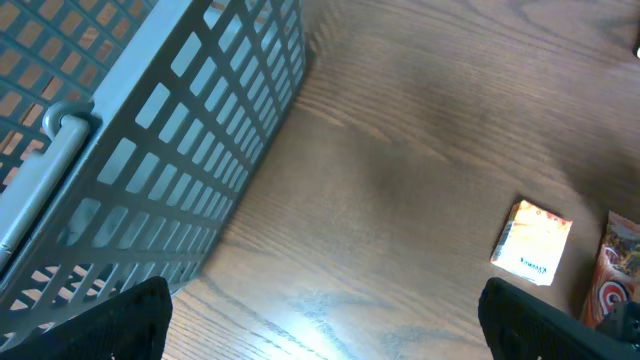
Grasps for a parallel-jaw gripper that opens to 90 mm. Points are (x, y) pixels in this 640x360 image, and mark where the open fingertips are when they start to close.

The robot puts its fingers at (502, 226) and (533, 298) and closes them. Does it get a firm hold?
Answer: No

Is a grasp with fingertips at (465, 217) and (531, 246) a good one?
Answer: No

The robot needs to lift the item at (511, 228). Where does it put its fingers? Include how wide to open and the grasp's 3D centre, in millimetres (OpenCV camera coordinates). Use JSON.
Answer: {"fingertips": [[491, 218], [564, 255]], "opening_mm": 81, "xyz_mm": [224, 61, 353]}

